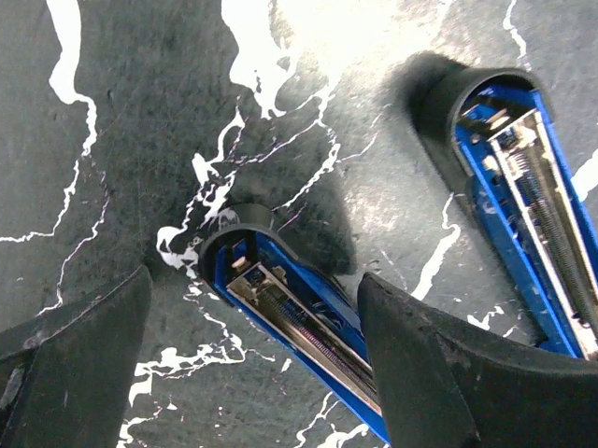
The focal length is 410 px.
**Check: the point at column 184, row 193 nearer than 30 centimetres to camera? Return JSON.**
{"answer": true}

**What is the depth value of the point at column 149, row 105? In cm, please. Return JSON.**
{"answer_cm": 11.9}

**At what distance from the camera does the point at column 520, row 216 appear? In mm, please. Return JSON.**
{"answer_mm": 126}

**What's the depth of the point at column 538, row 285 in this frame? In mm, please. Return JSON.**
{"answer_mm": 142}

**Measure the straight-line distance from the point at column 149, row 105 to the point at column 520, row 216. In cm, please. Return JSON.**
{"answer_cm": 11.6}

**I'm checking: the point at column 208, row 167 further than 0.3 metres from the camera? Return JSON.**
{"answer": false}

